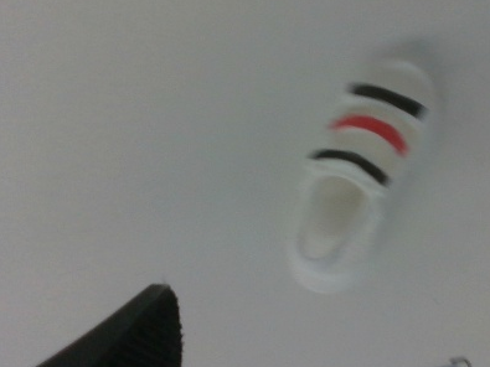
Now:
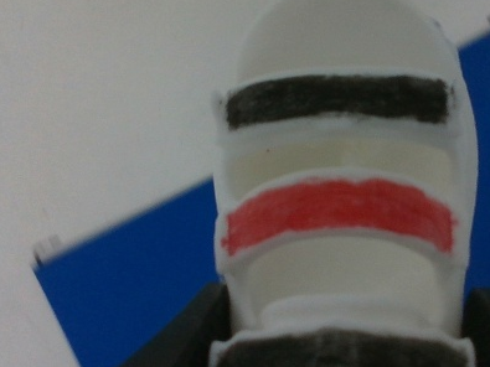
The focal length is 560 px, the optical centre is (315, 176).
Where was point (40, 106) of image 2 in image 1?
hidden
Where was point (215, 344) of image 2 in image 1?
on the gripper
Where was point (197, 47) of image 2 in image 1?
[252, 338]
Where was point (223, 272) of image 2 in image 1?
moved
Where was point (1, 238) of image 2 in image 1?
out of view
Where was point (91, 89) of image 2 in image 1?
hidden
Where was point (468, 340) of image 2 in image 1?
on the gripper
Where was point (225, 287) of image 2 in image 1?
on the gripper
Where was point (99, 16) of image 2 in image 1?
[195, 301]
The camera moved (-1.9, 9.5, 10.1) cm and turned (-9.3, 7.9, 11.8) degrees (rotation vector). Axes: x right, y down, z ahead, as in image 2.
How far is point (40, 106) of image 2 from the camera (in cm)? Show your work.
Match in image 1: hidden, so can't triangulate
Depth by eye ≈ 21.2 cm
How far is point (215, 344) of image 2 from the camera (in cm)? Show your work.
Match in image 1: it moves with the camera, so can't triangulate
Depth by eye ≈ 10.0 cm
